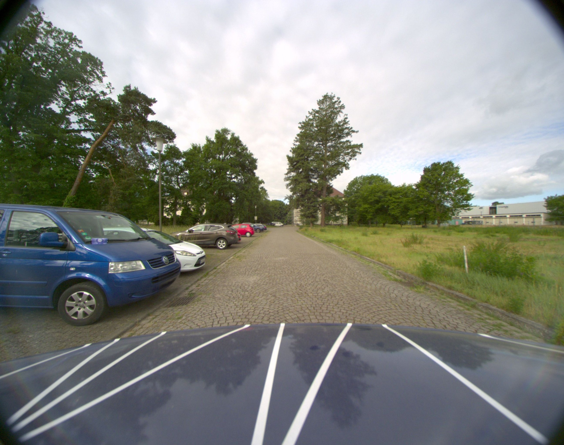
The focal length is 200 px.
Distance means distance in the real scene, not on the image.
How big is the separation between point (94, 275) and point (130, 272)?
0.44 meters

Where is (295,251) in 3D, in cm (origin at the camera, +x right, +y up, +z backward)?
(68, -154, -1117)

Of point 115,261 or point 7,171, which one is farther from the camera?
point 7,171

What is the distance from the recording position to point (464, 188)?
2882 cm

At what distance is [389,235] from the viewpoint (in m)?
22.4

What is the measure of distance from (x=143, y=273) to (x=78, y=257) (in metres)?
0.90

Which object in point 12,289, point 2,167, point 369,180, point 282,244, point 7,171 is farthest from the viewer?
point 369,180

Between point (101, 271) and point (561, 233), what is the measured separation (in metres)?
31.3

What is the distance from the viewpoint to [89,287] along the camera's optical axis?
3004 mm

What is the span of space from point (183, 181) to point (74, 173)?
775 inches

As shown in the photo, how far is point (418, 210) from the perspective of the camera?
34226 mm

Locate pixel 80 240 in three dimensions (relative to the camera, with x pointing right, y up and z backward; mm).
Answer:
(-3389, -262, -3308)

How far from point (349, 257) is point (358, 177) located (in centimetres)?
6499

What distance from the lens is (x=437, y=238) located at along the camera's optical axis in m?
18.7

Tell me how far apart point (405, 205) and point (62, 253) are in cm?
4839

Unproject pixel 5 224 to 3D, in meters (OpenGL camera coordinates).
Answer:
(-4.43, 0.00, -3.17)

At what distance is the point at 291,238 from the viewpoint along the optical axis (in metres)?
19.9

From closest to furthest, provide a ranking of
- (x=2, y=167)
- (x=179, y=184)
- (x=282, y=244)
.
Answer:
1. (x=282, y=244)
2. (x=2, y=167)
3. (x=179, y=184)

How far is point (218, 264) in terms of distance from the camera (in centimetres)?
829

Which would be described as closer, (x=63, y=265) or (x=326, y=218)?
(x=63, y=265)

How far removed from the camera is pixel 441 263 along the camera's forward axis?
6454mm

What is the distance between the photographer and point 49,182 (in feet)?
83.1

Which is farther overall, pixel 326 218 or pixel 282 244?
pixel 326 218
